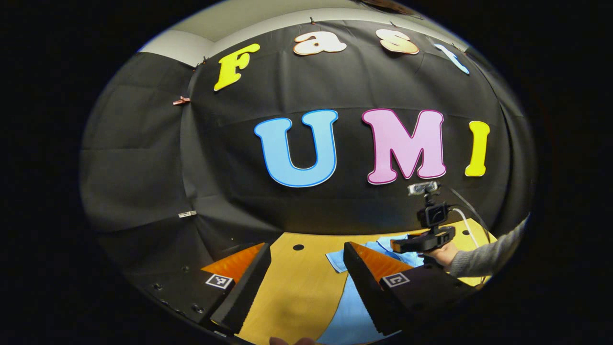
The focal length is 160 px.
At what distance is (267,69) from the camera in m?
0.493

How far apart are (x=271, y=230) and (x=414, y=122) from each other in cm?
87.3

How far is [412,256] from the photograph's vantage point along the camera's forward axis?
0.404 metres

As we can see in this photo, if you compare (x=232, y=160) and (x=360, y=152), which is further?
(x=232, y=160)

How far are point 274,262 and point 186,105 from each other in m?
1.023

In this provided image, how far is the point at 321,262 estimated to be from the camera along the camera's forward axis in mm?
515

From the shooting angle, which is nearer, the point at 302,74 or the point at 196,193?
the point at 302,74

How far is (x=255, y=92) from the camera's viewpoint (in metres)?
0.538

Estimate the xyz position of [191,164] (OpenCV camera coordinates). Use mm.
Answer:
(-580, -66, 616)

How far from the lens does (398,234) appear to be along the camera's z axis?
609mm

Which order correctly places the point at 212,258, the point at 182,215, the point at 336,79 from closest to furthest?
the point at 336,79, the point at 182,215, the point at 212,258

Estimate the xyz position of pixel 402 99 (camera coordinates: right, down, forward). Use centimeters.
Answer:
(36.1, -32.6, 42.5)

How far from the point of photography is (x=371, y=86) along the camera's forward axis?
44.0 cm

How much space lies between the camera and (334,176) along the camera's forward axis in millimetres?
582

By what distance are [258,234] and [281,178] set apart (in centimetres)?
38.8

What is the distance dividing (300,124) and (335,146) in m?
0.162

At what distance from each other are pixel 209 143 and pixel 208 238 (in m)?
0.581

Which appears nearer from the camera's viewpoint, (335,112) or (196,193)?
(335,112)

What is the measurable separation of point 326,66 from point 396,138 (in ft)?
1.358

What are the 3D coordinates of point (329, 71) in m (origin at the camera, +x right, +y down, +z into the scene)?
(0.091, -0.456, 0.455)

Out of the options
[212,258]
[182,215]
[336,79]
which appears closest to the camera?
[336,79]

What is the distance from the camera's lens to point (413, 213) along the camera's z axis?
1.832 ft

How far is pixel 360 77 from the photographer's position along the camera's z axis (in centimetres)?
43.6
